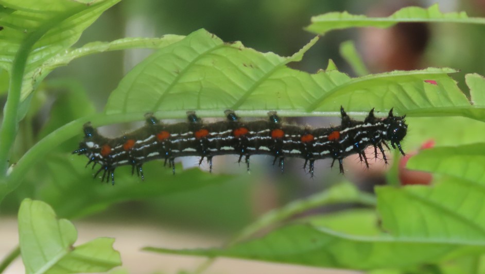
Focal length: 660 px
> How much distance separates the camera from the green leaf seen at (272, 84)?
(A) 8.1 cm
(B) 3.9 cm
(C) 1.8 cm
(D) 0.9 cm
(A)
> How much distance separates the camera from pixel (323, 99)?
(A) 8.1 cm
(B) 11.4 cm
(A)
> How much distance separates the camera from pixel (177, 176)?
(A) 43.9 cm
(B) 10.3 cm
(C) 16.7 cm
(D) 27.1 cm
(B)
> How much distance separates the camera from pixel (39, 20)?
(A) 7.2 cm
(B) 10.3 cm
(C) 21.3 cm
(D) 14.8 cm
(A)
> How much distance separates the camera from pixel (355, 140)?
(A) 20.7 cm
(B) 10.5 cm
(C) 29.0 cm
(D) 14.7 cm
(B)
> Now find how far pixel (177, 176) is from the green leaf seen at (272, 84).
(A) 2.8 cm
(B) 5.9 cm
(A)
